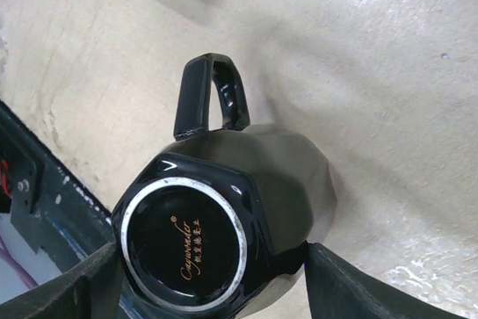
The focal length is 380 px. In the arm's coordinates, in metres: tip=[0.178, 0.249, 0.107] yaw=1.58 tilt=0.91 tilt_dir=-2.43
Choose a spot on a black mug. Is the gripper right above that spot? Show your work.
Black mug: at (261, 177)
Going straight down, the gripper lands at: (214, 248)
Offset right in the image ≈ 0.024 m
Offset up in the image ≈ 0.031 m
Image right, in the arm's axes = (cos(yaw), sin(yaw)) = (cos(1.58), sin(1.58)) = (-0.009, 1.000)
Image up, in the arm's axes = (-sin(yaw), cos(yaw)) = (-1.000, -0.009)
Move = offset right × image right + offset up × image up = 0.024 × (-0.009, 1.000) + 0.031 × (-1.000, -0.009) = (-0.031, 0.024) m
Goal = tip + move = (0.178, 0.249) + (-0.031, 0.024) = (0.147, 0.273) m
Length of the move = √((-0.031)² + 0.024²) = 0.039 m
Lined up (within 0.02 m)? 0.039 ≥ 0.02, so no
